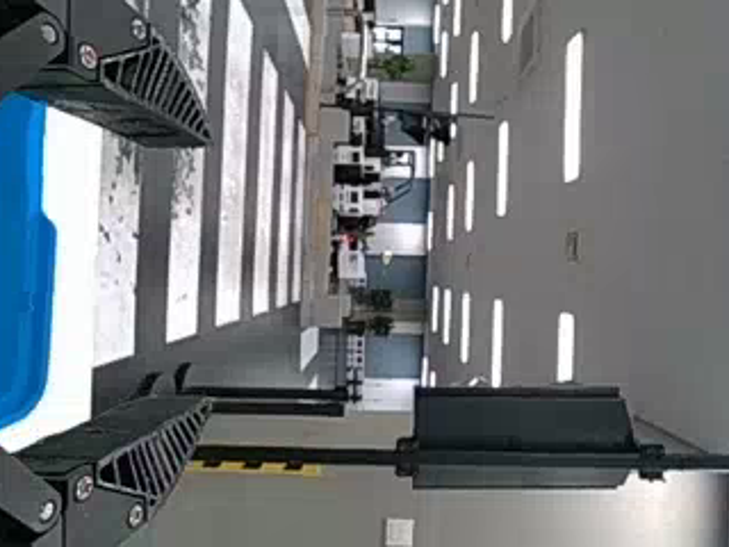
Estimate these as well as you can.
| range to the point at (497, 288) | 6.184 meters |
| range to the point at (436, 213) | 10.921 meters |
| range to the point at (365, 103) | 7.577 meters |
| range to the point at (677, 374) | 2.524 meters |
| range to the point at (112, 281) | 1.793 meters |
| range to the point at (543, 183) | 4.662 meters |
